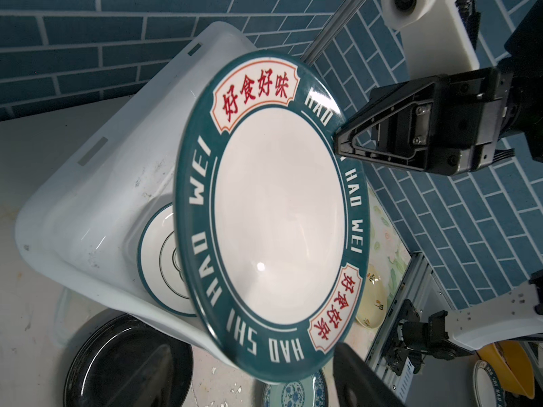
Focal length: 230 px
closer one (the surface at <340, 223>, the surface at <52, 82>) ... The surface at <340, 223>
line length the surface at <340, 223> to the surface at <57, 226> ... 24.2 centimeters
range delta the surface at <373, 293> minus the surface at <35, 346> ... 37.8 centimeters
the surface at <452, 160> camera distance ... 18.3 centimeters
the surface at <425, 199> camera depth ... 76.4 centimeters
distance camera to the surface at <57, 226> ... 18.1 centimeters
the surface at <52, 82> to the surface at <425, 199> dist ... 92.3 centimeters
